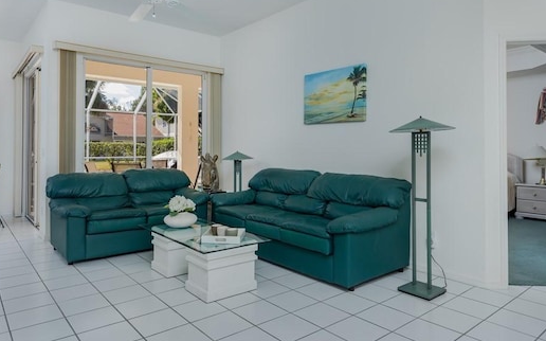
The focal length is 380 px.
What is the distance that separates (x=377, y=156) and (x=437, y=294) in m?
1.53

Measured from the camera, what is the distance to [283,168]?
5.05 m

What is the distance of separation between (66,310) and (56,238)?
172cm

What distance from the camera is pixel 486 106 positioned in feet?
10.8

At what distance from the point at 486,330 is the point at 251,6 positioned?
442 cm

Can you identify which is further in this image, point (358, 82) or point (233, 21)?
point (233, 21)

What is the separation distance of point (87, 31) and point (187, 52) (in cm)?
148

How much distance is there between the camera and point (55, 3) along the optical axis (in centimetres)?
484

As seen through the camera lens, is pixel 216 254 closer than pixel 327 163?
Yes

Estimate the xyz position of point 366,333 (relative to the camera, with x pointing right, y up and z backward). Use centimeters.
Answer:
(61, -105, -251)

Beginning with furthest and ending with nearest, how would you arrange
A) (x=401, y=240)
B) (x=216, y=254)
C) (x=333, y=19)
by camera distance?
(x=333, y=19) → (x=401, y=240) → (x=216, y=254)

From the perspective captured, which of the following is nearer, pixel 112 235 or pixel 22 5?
pixel 112 235

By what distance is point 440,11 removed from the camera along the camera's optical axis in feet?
11.6

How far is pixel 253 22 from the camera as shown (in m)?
5.68

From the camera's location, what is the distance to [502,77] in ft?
10.8

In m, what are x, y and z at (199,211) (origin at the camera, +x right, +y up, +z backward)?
(-0.92, -0.51, -4.86)

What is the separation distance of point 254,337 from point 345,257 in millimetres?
1068

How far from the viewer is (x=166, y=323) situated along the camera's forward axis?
264cm

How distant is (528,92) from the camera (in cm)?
688

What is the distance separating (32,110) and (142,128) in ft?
7.11

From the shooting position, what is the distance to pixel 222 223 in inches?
180

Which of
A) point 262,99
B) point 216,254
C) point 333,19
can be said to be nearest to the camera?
point 216,254

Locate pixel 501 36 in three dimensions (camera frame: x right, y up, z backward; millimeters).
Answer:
(1970, 1157, -3269)
